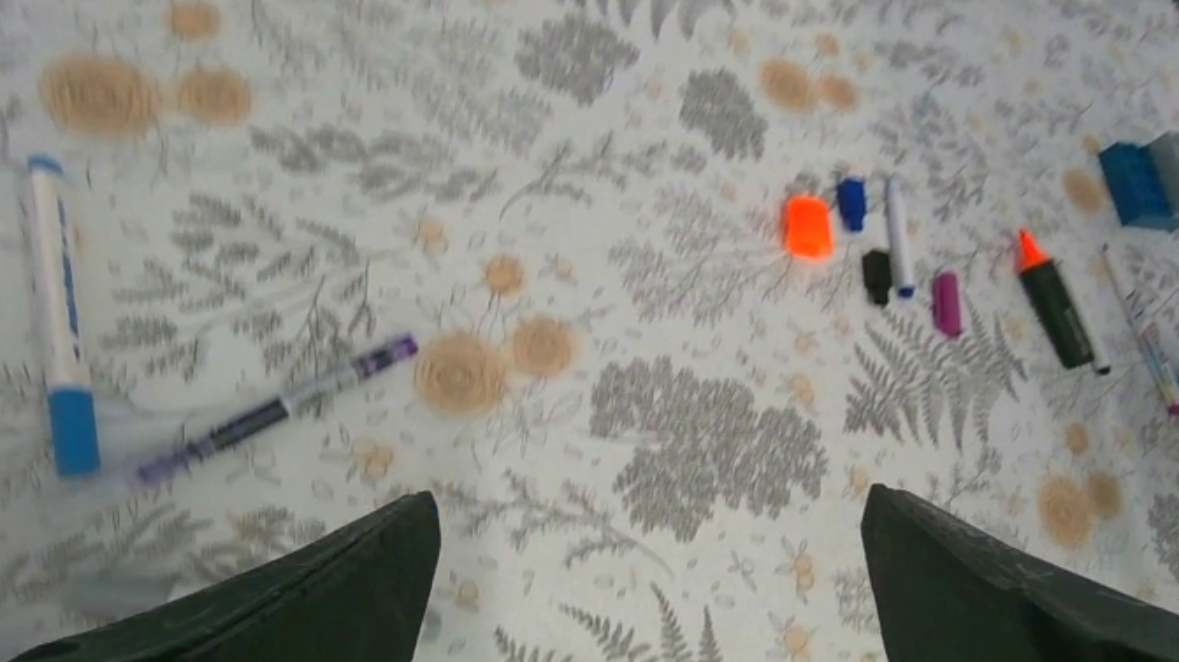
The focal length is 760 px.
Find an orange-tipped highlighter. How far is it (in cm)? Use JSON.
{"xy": [1042, 281], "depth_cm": 49.7}
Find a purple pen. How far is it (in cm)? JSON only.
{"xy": [401, 350], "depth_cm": 31.8}
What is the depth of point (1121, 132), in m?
0.621
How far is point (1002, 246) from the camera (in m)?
0.512
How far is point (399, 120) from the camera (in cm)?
35.6
